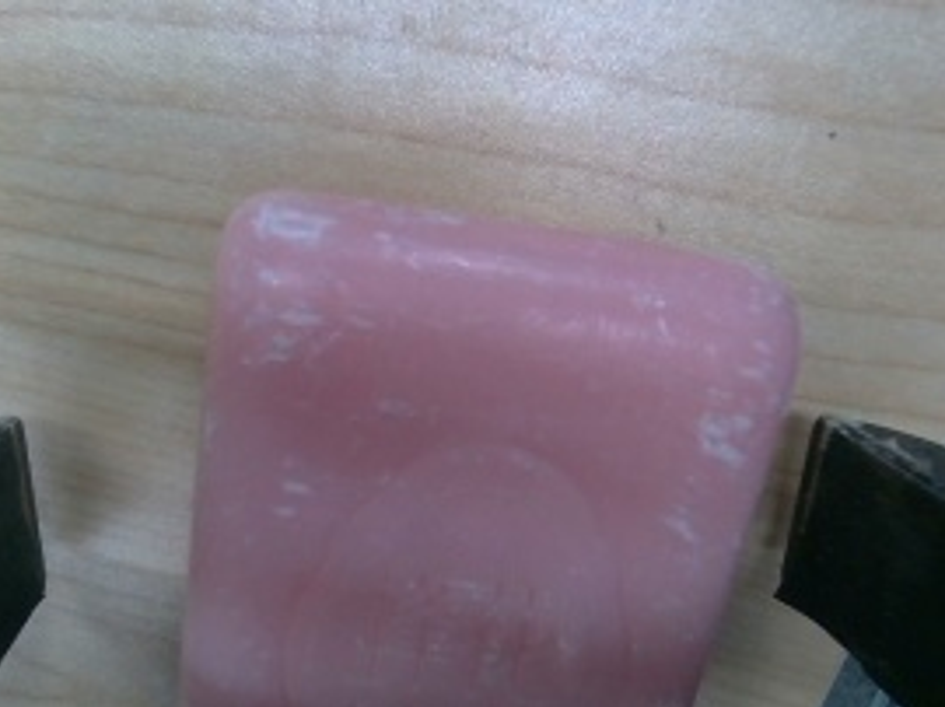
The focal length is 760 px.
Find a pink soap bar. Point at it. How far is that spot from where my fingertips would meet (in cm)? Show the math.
Where the fingertips would meet: pixel (429, 463), depth ≈ 11.2 cm
Pink soap bar: pixel (488, 526), depth ≈ 6.7 cm
Ahead = object depth - fingertip depth = 6.7 - 11.2 = -4.5 cm
Right of the fingertips ≈ 0.2 cm
Down from the fingertips ≈ 0.3 cm
Total distance = √(ahead² + right² + down²) = √((-4.5)² + 0.2² + 0.3²) = 4.5 cm
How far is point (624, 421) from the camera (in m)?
0.07
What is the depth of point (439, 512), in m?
0.06
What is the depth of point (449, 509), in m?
0.06
